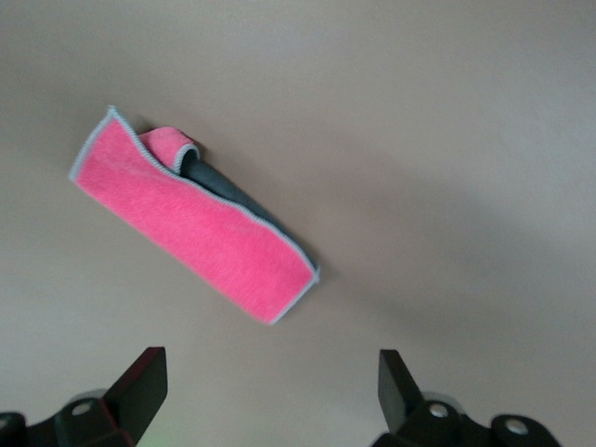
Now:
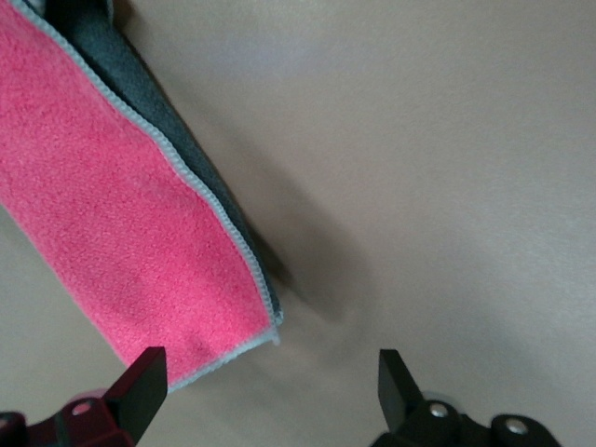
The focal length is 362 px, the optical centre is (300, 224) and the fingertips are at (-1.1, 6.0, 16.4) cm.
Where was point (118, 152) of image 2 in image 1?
[220, 216]
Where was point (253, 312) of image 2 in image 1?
[305, 271]
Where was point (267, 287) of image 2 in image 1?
[307, 258]
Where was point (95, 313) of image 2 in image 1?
[230, 294]
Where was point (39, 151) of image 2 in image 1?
[184, 226]
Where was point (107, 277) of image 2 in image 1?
[231, 275]
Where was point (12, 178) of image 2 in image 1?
[176, 242]
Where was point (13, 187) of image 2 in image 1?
[177, 246]
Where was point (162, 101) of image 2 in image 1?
[233, 187]
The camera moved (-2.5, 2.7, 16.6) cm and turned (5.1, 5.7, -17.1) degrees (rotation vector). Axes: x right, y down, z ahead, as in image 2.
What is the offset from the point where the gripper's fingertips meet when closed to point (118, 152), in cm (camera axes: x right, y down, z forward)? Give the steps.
Match in image 1: (220, 216)
Lens distortion: small
Without the rotation = (220, 216) rotated by (-5.1, -5.7, 17.1) degrees = (183, 219)
Parallax in y = 219 - 152 = 67 px
Pixels from centre = 219 - 224 = -5 px
Depth = (focal length * move down - pixels from centre * move ahead) / parallax = (362 * 2.7 - (-5) * 16.6) / 67 = (977.4 - (-83)) / 67 = 1060.4 / 67 = 15.8 cm
Right of the camera = (x - centre x) * depth / focal length = (118 - 300) * 15.8 / 362 = -7.9 cm
Down from the camera = (y - centre y) * depth / focal length = (152 - 224) * 15.8 / 362 = -3.1 cm
From the fingertips = (right, down, depth) - fingertips = (-7.9, -3.1, 15.8) - (-1.1, 6.0, 16.4) = (-6.8, -9.1, -0.6) cm
Between the fingers? no
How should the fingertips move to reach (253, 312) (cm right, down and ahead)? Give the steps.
Match in image 1: (305, 271)
Lens distortion: small, but the parallax is too slight for a reliable depth
Estimated depth: about 15.8 cm
Right of the camera = (x - centre x) * depth / focal length = (253 - 300) * 15.8 / 362 = -2.1 cm
Down from the camera = (y - centre y) * depth / focal length = (312 - 224) * 15.8 / 362 = 3.8 cm
From the fingertips = (right, down, depth) - fingertips = (-2.1, 3.8, 15.8) - (-1.1, 6.0, 16.4) = (-1.0, -2.2, -0.6) cm
Between the fingers? no
